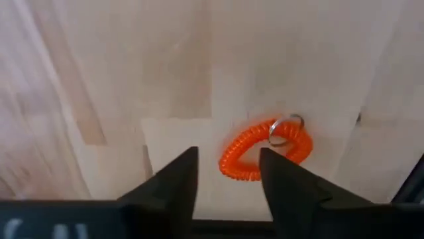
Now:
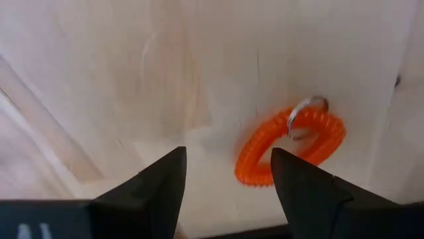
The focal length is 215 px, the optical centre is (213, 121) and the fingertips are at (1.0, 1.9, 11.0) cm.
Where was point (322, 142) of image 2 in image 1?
[293, 151]
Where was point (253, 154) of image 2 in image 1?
[237, 150]
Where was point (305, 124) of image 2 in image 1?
[283, 135]
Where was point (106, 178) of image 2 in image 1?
[109, 145]
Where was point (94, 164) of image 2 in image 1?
[102, 130]
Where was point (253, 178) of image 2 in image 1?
[232, 171]
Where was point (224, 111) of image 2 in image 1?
[223, 110]
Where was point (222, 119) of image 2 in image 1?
[220, 116]
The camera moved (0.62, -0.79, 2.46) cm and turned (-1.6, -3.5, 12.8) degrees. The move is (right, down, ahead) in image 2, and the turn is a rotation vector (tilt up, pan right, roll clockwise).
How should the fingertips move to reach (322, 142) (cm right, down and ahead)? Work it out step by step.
Match in image 1: (293, 151)
Lens distortion: small
Corrected for the turn = (293, 151) rotated by (1.6, 3.5, -12.8) degrees = (312, 125)
Shift in y = 125 - 142 = -17 px
Pixels from centre = 125 - 121 = 4 px
Depth = (focal length * move down - pixels from centre * move ahead) / shift = (215 * (-0.79) - 4 * 2.46) / (-17) = (-169.85 - 9.84) / (-17) = -179.69 / (-17) = 10.6 cm
Right of the camera = (x - centre x) * depth / focal length = (322 - 213) * 10.6 / 215 = 5.4 cm
Down from the camera = (y - centre y) * depth / focal length = (142 - 121) * 10.6 / 215 = 1.0 cm
Offset = (right, down, depth) - fingertips = (5.4, 1.0, 10.6) - (1.0, 1.9, 11.0) = (4.4, -0.9, -0.4) cm
Would the fingertips close on that exact spot? maybe
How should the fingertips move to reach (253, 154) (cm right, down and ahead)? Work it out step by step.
Match in image 1: (237, 150)
Lens distortion: small
Corrected for the turn = (237, 150) rotated by (1.6, 3.5, -12.8) degrees = (255, 137)
Shift in y = 137 - 154 = -17 px
Pixels from centre = 137 - 121 = 16 px
Depth = (focal length * move down - pixels from centre * move ahead) / shift = (215 * (-0.79) - 16 * 2.46) / (-17) = (-169.85 - 39.36) / (-17) = -209.21 / (-17) = 12.3 cm
Right of the camera = (x - centre x) * depth / focal length = (253 - 213) * 12.3 / 215 = 2.3 cm
Down from the camera = (y - centre y) * depth / focal length = (154 - 121) * 12.3 / 215 = 1.9 cm
Offset = (right, down, depth) - fingertips = (2.3, 1.9, 12.3) - (1.0, 1.9, 11.0) = (1.3, 0.0, 1.3) cm
Would the fingertips close on that exact spot? maybe
